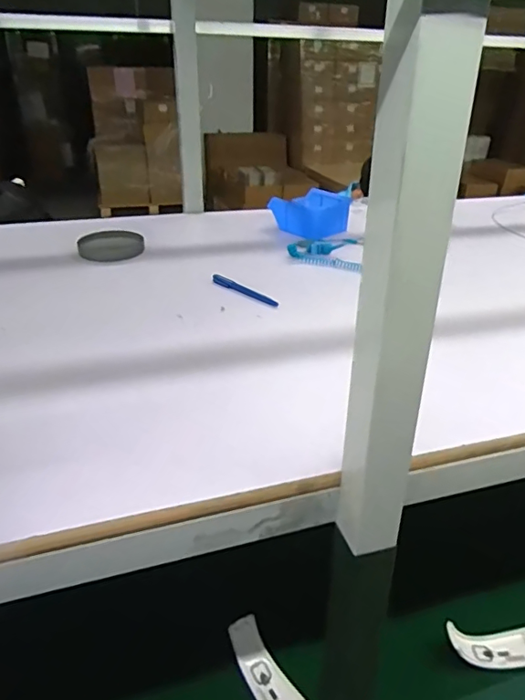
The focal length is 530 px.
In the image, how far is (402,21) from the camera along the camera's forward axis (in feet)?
0.923

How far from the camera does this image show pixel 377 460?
0.411 meters

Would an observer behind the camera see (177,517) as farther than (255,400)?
No

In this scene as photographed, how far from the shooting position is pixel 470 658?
806 millimetres

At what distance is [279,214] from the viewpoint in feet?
3.613

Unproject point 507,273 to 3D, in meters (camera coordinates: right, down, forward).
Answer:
(0.440, -0.138, 0.938)

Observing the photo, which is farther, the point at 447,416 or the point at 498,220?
the point at 498,220

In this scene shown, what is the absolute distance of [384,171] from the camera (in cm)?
32.0

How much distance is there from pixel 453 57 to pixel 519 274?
0.760m

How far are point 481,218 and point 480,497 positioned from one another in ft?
2.222

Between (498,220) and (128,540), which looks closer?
(128,540)

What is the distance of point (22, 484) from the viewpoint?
490 mm

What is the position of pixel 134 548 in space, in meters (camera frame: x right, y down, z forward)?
(-0.102, 0.159, 0.441)

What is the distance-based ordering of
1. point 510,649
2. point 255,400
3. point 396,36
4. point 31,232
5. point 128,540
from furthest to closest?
point 31,232 > point 510,649 > point 255,400 > point 128,540 > point 396,36

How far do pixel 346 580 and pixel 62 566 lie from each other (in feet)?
0.837

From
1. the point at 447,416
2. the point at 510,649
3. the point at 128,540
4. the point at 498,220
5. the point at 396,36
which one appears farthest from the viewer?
the point at 498,220

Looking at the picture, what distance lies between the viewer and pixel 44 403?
548mm

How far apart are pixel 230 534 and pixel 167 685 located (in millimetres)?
467

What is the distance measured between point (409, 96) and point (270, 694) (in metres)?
0.793

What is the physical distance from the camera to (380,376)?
373mm

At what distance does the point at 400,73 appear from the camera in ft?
0.943

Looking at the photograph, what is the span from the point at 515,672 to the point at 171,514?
66.2cm

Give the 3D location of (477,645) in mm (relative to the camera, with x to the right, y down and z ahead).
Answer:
(330, 451, 827)
